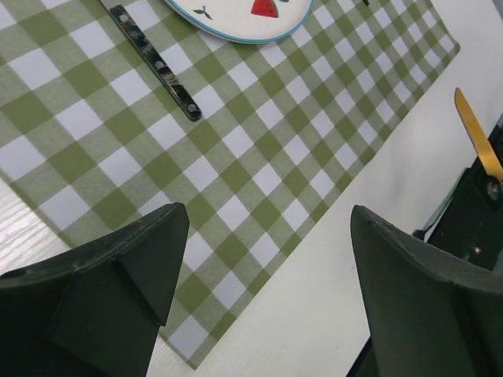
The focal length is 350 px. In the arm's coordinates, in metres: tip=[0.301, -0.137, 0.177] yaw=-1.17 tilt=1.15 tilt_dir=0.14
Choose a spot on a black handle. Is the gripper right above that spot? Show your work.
Black handle: at (120, 15)
Going straight down, the gripper lands at: (174, 222)
Error right in the picture ≈ -0.061 m
Error up in the picture ≈ 0.172 m
Picture right, in the arm's axes = (cos(yaw), sin(yaw)) = (cos(-1.17), sin(-1.17)) = (0.390, -0.921)
Picture up, in the arm's axes = (-sin(yaw), cos(yaw)) = (0.921, 0.390)
Move = error right × picture right + error up × picture up = -0.061 × (0.390, -0.921) + 0.172 × (0.921, 0.390) = (0.135, 0.123) m
Goal = tip + move = (0.301, -0.137) + (0.135, 0.123) = (0.436, -0.014) m
Length of the move = √(0.135² + 0.123²) = 0.183 m
Lined up (within 0.02 m)? 0.183 ≥ 0.02, so no
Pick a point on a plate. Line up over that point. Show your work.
Plate: at (251, 1)
Going straight down, the gripper lands at: (174, 222)
Error right in the picture ≈ 0.061 m
Error up in the picture ≈ 0.234 m
Picture right, in the arm's axes = (cos(yaw), sin(yaw)) = (cos(-1.17), sin(-1.17)) = (0.390, -0.921)
Picture up, in the arm's axes = (-sin(yaw), cos(yaw)) = (0.921, 0.390)
Move = error right × picture right + error up × picture up = 0.061 × (0.390, -0.921) + 0.234 × (0.921, 0.390) = (0.239, 0.035) m
Goal = tip + move = (0.301, -0.137) + (0.239, 0.035) = (0.540, -0.102) m
Length of the move = √(0.239² + 0.035²) = 0.242 m
Already lined up (within 0.02 m)? 0.242 ≥ 0.02, so no
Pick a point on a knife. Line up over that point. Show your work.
Knife: at (490, 162)
Going straight down, the gripper lands at: (174, 222)
Error right in the picture ≈ 0.252 m
Error up in the picture ≈ 0.059 m
Picture right, in the arm's axes = (cos(yaw), sin(yaw)) = (cos(-1.17), sin(-1.17)) = (0.390, -0.921)
Picture up, in the arm's axes = (-sin(yaw), cos(yaw)) = (0.921, 0.390)
Move = error right × picture right + error up × picture up = 0.252 × (0.390, -0.921) + 0.059 × (0.921, 0.390) = (0.153, -0.209) m
Goal = tip + move = (0.301, -0.137) + (0.153, -0.209) = (0.454, -0.346) m
Length of the move = √(0.153² + (-0.209)²) = 0.259 m
Already lined up (within 0.02 m)? 0.259 ≥ 0.02, so no
